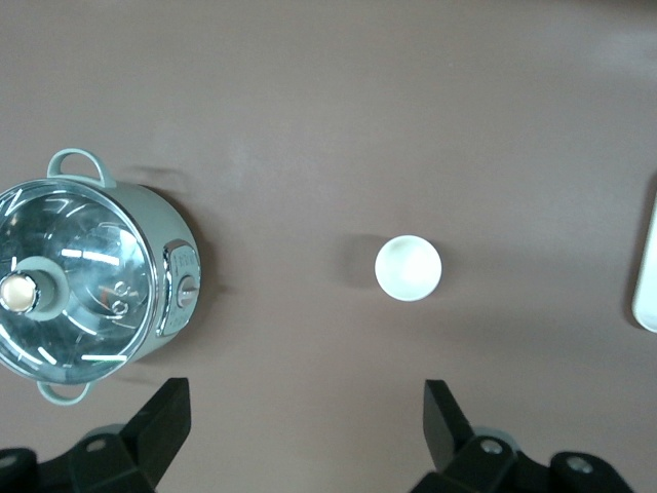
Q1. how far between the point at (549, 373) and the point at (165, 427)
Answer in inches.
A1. 22.1 inches

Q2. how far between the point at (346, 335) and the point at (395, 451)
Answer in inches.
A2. 7.4 inches

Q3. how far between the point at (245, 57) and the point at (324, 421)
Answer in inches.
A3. 21.0 inches

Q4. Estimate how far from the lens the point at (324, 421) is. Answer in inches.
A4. 23.0 inches

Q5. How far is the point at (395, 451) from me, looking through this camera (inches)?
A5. 22.8 inches

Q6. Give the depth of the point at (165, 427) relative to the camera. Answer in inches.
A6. 5.1 inches

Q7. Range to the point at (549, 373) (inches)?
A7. 21.6 inches

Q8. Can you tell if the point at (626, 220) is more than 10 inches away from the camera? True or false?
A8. true

